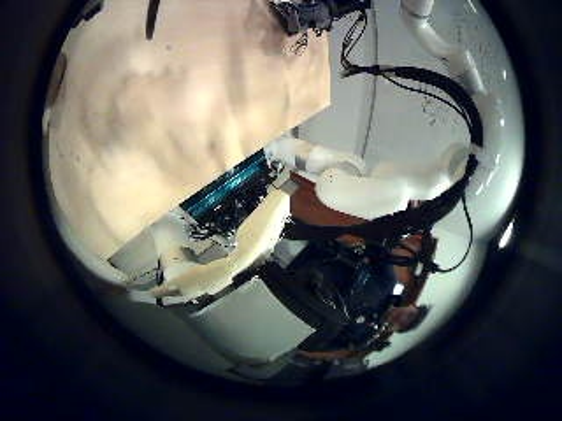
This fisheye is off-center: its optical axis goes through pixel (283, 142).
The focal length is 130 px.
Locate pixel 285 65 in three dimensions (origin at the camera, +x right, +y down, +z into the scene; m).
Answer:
(0.007, -0.230, 0.366)

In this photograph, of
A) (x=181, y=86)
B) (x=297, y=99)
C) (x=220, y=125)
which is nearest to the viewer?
(x=181, y=86)

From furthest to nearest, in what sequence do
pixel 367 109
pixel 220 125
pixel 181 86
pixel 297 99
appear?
pixel 367 109, pixel 297 99, pixel 220 125, pixel 181 86

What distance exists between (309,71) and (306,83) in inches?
2.04

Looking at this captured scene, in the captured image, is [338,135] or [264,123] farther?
[338,135]

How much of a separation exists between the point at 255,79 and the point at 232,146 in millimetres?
177

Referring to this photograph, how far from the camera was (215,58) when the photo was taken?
0.222 m

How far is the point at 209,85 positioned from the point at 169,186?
0.235 metres

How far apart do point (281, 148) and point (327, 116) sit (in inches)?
36.83

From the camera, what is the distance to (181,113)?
8.33 inches

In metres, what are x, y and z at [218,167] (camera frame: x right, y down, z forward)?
(-0.160, 0.063, 0.309)

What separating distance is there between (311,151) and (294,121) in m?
0.146

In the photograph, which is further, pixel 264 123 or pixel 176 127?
pixel 264 123

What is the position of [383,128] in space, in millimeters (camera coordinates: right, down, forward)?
(822, -109, 920)

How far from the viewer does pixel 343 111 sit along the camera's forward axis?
43.62 inches

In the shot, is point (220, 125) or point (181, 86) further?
point (220, 125)

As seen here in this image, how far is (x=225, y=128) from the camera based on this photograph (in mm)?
295

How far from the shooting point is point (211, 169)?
0.967ft

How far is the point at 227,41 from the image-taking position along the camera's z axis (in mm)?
224

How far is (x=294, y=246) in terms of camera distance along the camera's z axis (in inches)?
23.61

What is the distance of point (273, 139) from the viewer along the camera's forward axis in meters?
0.427

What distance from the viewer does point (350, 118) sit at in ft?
3.589

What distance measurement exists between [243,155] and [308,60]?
0.397 meters
